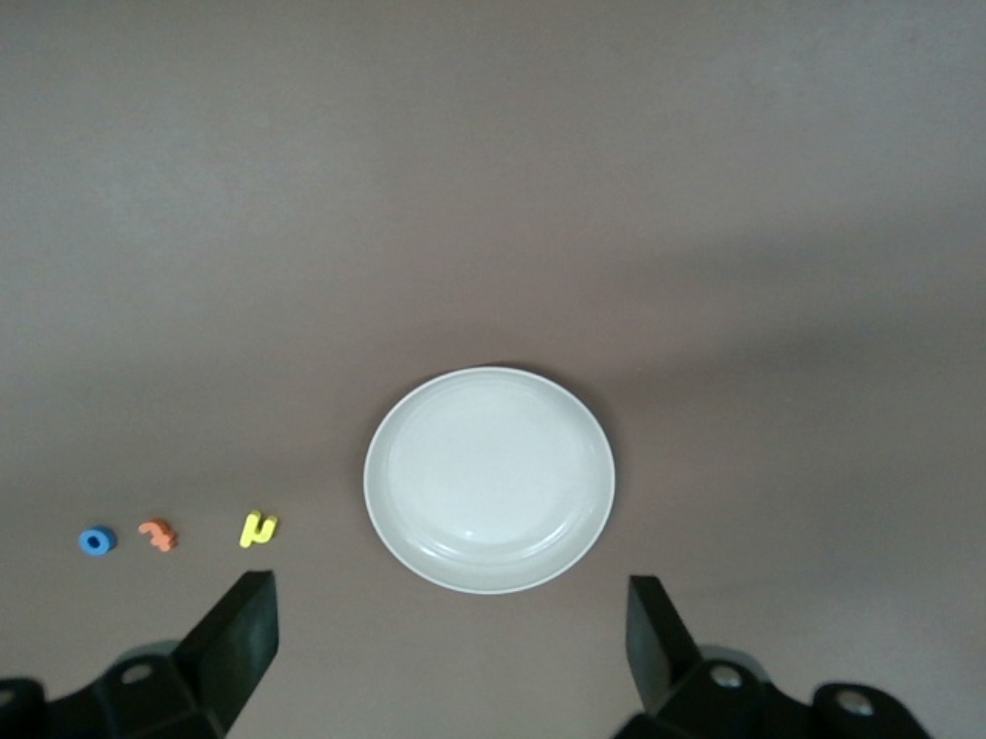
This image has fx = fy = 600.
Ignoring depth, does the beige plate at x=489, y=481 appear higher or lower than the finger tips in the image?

Higher.

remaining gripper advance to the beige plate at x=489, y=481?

12.8 inches.

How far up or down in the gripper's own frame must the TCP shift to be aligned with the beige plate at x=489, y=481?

2.7 inches down.

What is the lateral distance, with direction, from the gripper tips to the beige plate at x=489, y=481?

0.3 inches to the right.

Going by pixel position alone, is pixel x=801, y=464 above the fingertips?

Yes.

